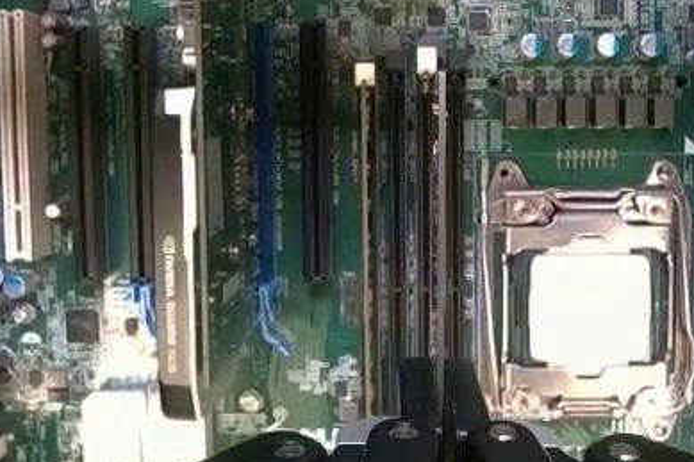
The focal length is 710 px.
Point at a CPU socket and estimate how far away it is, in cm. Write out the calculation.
Location: (586, 334)
Edge pixels: (586, 189), (586, 416)
Apparent span = 416 - 189 = 227 px
True span ≈ 8.1 cm
Distance from the camera = focal length · true span / apparent span = 710 · 8.1 / 227 = 25.3 cm
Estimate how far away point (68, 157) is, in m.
0.250
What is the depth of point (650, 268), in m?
0.246
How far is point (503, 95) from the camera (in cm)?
24.8
